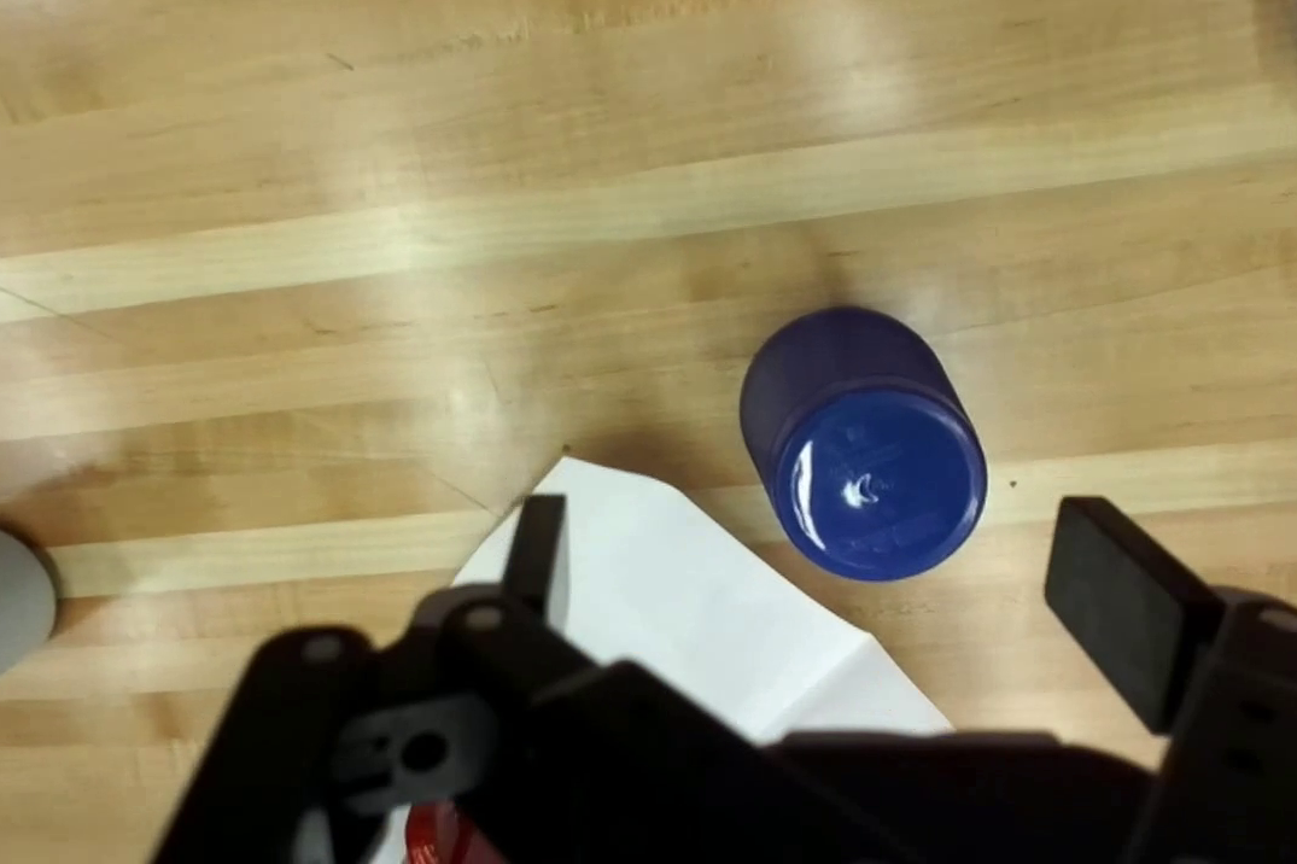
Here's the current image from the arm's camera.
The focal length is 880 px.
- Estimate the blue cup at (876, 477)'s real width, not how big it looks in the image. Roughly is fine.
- 6 centimetres
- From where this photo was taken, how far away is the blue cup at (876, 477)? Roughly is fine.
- 24 centimetres
